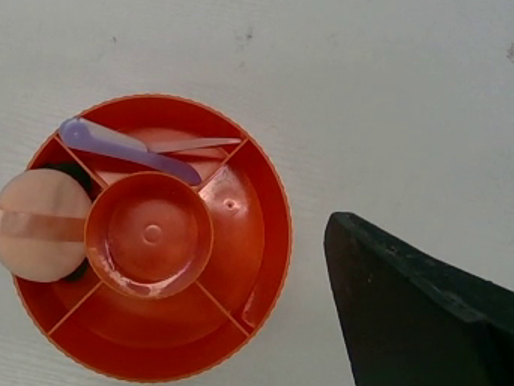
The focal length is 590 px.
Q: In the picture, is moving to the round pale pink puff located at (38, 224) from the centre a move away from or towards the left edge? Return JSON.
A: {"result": "towards"}
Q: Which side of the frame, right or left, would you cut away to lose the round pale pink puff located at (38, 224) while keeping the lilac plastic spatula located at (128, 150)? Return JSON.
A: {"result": "left"}
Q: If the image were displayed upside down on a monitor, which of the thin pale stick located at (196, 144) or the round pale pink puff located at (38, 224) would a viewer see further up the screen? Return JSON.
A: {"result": "the round pale pink puff"}
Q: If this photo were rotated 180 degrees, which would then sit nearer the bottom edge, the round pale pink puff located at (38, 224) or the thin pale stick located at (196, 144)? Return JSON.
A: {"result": "the thin pale stick"}
